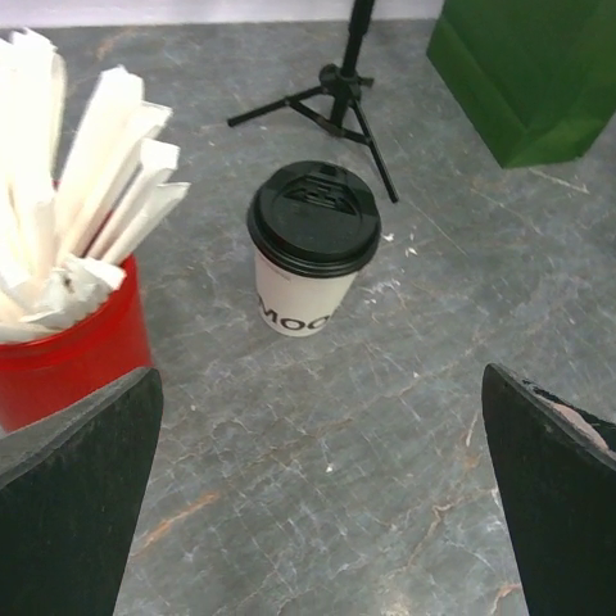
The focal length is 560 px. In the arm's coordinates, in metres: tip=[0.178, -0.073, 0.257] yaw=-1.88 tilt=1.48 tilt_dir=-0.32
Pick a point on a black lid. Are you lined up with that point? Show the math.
Black lid: at (312, 217)
Spot straight below the gripper: (257, 555)
Gap right in the picture ≈ 0.016 m
Gap up in the picture ≈ 0.184 m
Picture right, in the arm's axes = (cos(yaw), sin(yaw)) = (cos(-1.88), sin(-1.88)) = (-0.304, -0.953)
Picture up, in the arm's axes = (-sin(yaw), cos(yaw)) = (0.953, -0.304)
Move = gap right × picture right + gap up × picture up = 0.016 × (-0.304, -0.953) + 0.184 × (0.953, -0.304) = (0.170, -0.071) m
Goal = tip + move = (0.178, -0.073) + (0.170, -0.071) = (0.348, -0.144) m
Length of the move = √(0.170² + (-0.071)²) = 0.184 m
Lined up (within 0.02 m)? 0.184 ≥ 0.02, so no
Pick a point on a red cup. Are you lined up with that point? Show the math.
Red cup: at (28, 377)
Spot straight below the gripper: (257, 555)
Gap right in the picture ≈ -0.123 m
Gap up in the picture ≈ 0.055 m
Picture right, in the arm's axes = (cos(yaw), sin(yaw)) = (cos(-1.88), sin(-1.88)) = (-0.304, -0.953)
Picture up, in the arm's axes = (-sin(yaw), cos(yaw)) = (0.953, -0.304)
Move = gap right × picture right + gap up × picture up = -0.123 × (-0.304, -0.953) + 0.055 × (0.953, -0.304) = (0.090, 0.100) m
Goal = tip + move = (0.178, -0.073) + (0.090, 0.100) = (0.268, 0.027) m
Length of the move = √(0.090² + 0.100²) = 0.135 m
Lined up (within 0.02 m)? 0.135 ≥ 0.02, so no
